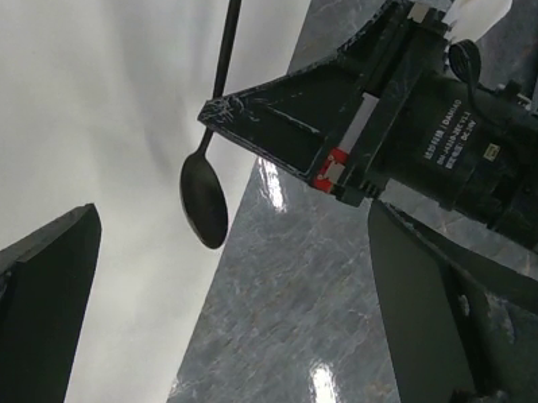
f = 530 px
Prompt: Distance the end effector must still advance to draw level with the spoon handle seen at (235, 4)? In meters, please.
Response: 0.224 meters.

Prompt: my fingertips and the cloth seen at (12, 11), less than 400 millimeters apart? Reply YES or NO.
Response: YES.

